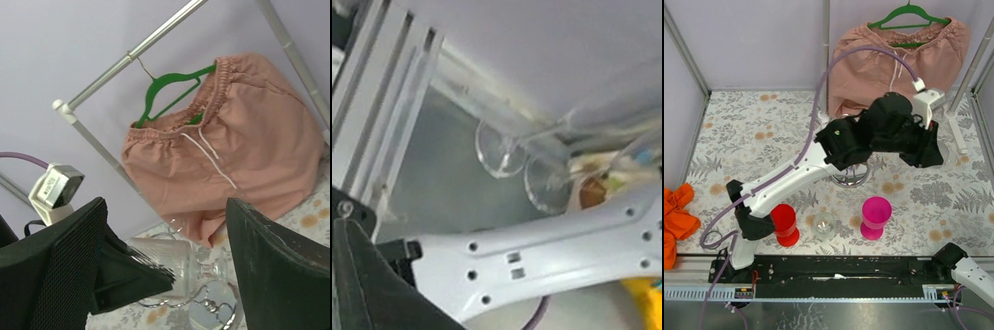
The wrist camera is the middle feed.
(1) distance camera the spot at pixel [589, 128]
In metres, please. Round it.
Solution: 0.79 metres, roughly.
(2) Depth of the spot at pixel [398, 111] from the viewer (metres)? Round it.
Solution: Roughly 0.65 metres.
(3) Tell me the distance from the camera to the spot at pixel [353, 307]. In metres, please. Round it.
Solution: 0.09 metres, roughly.
